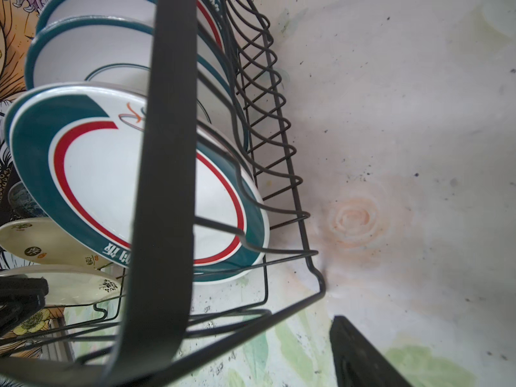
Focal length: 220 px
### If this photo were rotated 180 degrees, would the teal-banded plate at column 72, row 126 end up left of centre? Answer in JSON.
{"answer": "no"}

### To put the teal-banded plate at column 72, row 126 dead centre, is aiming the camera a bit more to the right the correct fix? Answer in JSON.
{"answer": "no"}

